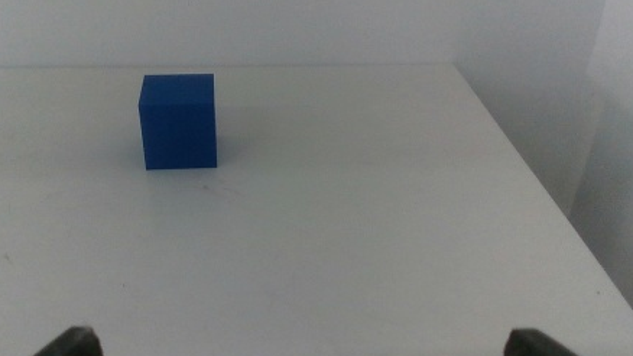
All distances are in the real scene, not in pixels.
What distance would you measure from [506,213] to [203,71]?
13.24 inches

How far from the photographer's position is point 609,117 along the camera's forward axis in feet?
2.228

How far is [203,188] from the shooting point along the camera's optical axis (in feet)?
1.465

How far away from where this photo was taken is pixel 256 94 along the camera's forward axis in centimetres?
58.9

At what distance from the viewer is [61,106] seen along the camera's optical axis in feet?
1.803

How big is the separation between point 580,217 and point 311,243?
17.77 inches

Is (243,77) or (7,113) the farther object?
(243,77)

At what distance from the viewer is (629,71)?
64.2 centimetres

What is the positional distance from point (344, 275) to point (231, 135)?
189 millimetres

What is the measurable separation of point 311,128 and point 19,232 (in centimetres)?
24.2

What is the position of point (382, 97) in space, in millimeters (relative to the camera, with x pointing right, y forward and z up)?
(58, 593, 71)

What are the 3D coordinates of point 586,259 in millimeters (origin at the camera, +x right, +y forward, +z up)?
(157, 397, -48)

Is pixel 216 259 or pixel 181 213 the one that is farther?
pixel 181 213

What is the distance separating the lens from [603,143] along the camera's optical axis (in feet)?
2.278

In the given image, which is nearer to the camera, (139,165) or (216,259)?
(216,259)

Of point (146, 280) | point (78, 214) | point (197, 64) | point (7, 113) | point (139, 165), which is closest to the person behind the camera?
point (146, 280)

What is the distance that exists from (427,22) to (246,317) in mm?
415

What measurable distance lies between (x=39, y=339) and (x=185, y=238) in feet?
0.356

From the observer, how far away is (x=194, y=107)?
441 millimetres

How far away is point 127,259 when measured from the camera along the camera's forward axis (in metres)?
0.374

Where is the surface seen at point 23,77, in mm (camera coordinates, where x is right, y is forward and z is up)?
(-275, 600, 95)

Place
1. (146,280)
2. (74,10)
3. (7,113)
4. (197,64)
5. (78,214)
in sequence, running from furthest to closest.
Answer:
(197,64) > (74,10) > (7,113) > (78,214) > (146,280)

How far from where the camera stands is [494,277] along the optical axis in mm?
380
